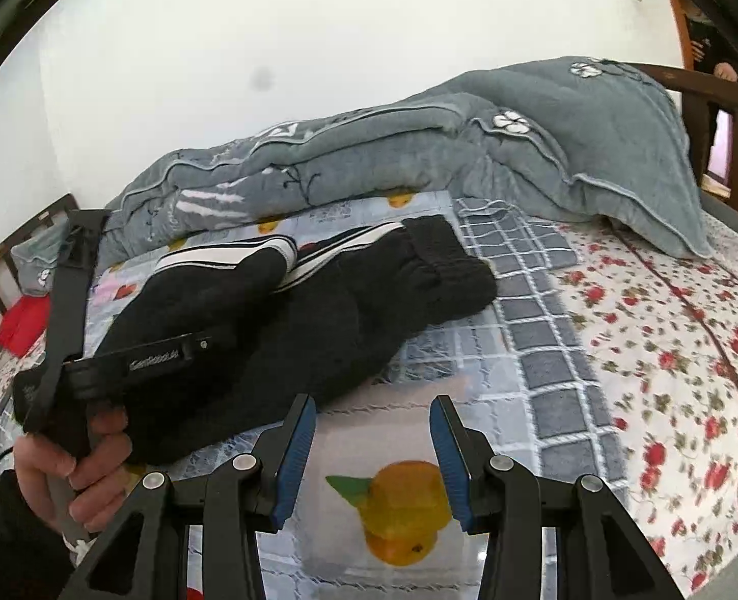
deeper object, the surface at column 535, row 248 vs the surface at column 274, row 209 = The surface at column 274, row 209
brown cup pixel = No brown cup in view
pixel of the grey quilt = column 366, row 144
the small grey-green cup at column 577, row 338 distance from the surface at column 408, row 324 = Not found
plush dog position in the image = Can't see any plush dog
